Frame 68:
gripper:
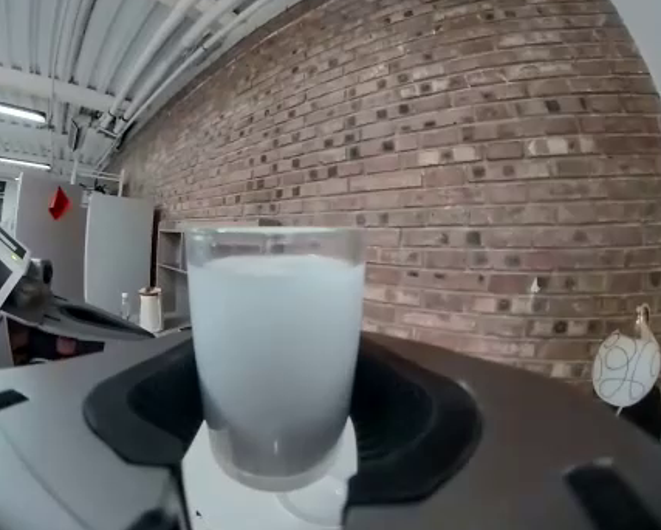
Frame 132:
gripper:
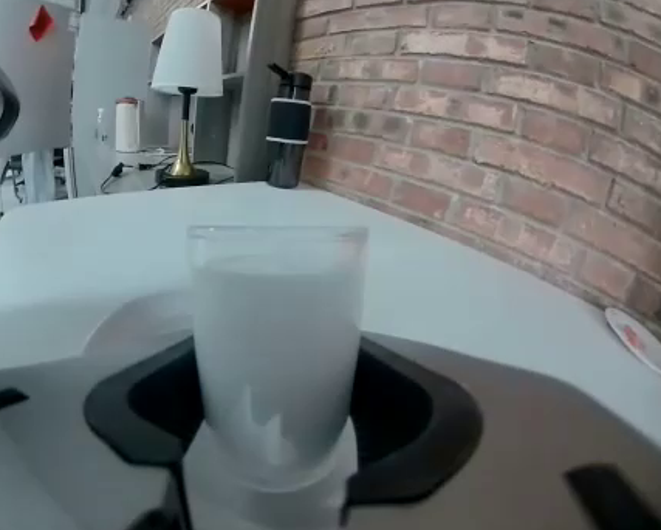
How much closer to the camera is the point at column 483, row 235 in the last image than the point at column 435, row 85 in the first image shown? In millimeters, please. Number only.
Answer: 212
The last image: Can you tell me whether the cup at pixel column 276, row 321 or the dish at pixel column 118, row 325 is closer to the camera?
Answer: cup
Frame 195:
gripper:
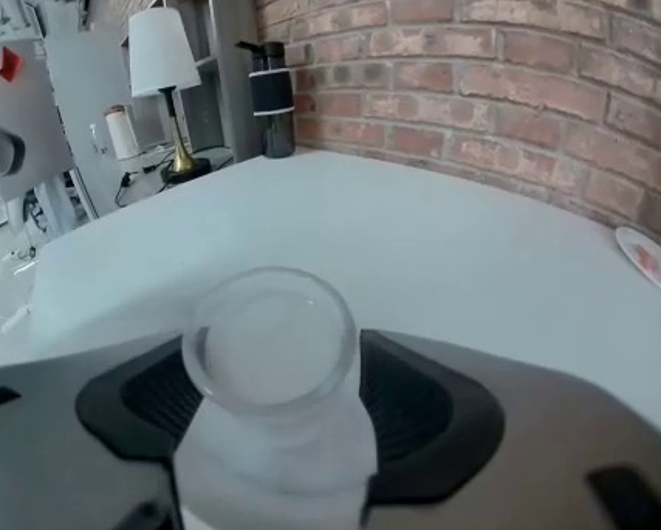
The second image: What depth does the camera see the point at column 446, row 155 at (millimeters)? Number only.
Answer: 384
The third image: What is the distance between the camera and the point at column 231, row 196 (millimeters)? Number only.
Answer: 343
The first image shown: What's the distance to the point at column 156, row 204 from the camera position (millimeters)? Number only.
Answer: 1525
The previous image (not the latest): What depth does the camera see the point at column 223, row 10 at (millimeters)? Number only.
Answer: 405
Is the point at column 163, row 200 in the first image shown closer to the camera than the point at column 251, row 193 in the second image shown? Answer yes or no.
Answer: No
